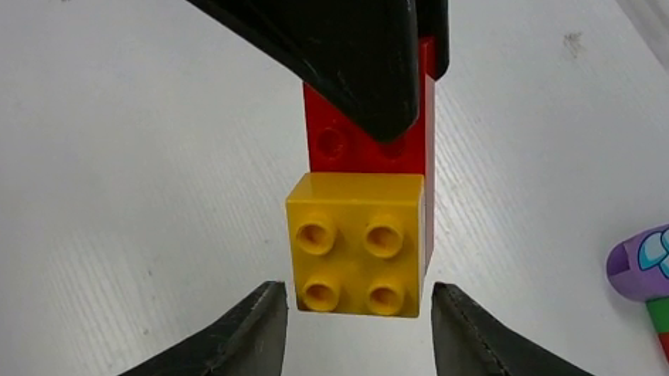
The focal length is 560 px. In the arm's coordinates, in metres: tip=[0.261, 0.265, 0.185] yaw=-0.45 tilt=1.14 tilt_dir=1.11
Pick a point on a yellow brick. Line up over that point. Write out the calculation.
Yellow brick: pixel (356, 224)
Spot straight below the gripper: (356, 294)
Gap right in the picture: about 0.000 m
Gap up in the picture: about 0.012 m
Picture right, in the arm's axes = (cos(yaw), sin(yaw)) = (cos(-0.45), sin(-0.45)) = (0.900, -0.435)
Picture up, in the arm's axes = (-sin(yaw), cos(yaw)) = (0.435, 0.900)
Move = gap right * picture right + gap up * picture up = 0.000 * (0.900, -0.435) + 0.012 * (0.435, 0.900) = (0.005, 0.011) m
Goal = tip + move = (0.261, 0.265) + (0.005, 0.011) = (0.266, 0.276) m
Length of the move = sqrt(0.005^2 + 0.011^2) = 0.012 m
Lined up before the move (within 0.02 m)? 0.012 < 0.02, so yes
